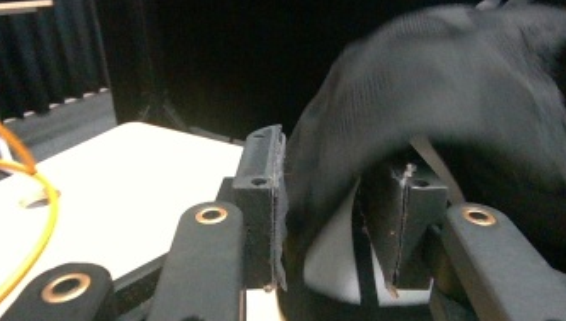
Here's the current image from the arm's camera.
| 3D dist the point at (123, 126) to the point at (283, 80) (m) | 0.640 |
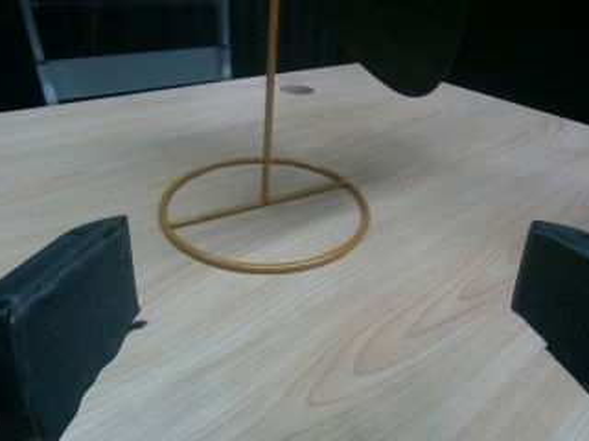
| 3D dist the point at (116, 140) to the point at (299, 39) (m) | 2.429 |
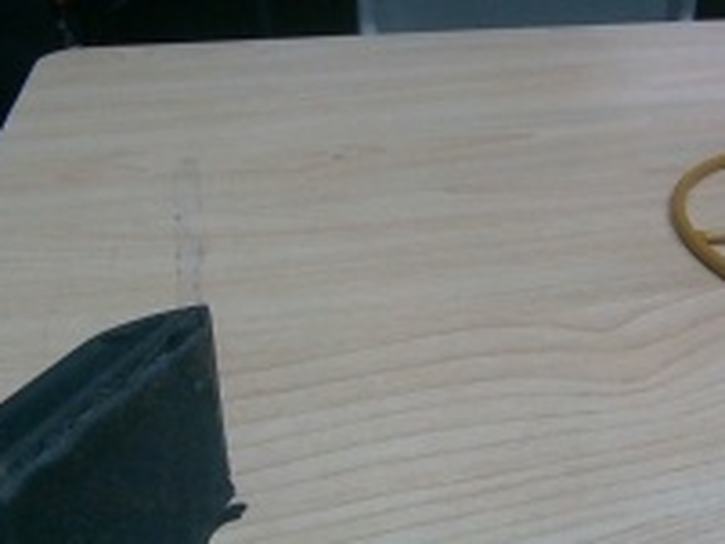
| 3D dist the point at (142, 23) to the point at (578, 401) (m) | 1.949 |
